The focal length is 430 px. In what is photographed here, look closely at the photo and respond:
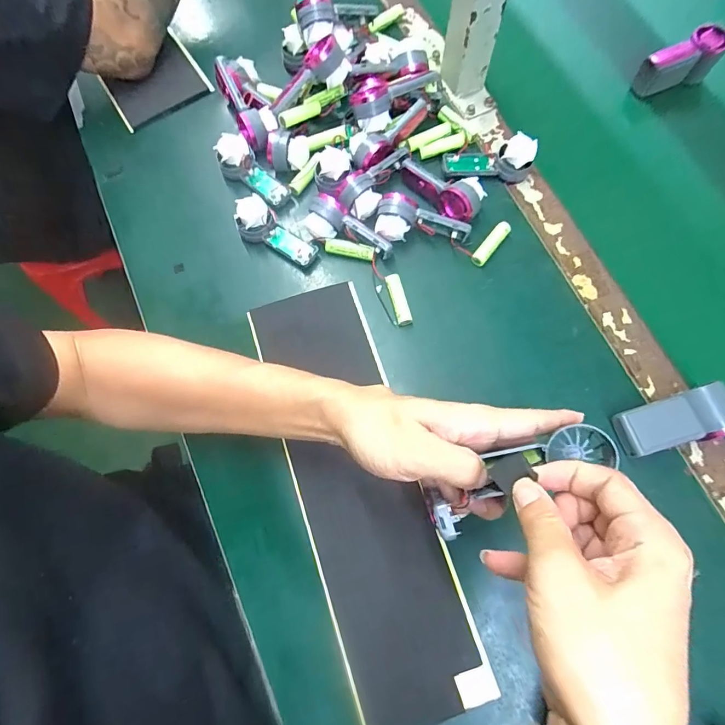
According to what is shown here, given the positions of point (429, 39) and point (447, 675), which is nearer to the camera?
point (447, 675)

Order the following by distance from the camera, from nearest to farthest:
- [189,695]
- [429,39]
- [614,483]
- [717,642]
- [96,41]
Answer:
[614,483], [189,695], [717,642], [96,41], [429,39]

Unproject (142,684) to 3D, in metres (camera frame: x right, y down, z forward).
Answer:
(-0.147, 0.215, 0.286)

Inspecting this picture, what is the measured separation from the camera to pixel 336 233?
1.423ft

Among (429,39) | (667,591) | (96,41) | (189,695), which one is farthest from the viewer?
(429,39)

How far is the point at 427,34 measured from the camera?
0.529 m

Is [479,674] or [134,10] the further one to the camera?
[134,10]

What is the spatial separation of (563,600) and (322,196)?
367 millimetres

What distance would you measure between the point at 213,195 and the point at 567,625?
0.479 metres

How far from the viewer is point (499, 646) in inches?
13.54

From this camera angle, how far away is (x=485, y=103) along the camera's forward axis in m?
0.490

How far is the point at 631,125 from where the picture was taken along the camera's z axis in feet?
1.683

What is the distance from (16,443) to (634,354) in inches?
19.21

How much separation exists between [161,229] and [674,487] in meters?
0.562

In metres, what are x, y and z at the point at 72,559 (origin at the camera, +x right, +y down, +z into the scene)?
(-0.187, 0.127, 0.277)

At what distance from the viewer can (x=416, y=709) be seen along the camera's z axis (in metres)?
0.328

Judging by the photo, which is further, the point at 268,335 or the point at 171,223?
the point at 171,223

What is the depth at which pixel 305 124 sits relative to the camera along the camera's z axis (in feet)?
1.539

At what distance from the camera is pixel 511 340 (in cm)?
40.9

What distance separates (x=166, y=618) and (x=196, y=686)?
0.176 ft

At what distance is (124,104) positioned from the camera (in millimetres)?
515

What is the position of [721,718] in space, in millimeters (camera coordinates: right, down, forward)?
(274, 271, 326)

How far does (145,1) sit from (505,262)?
18.62 inches
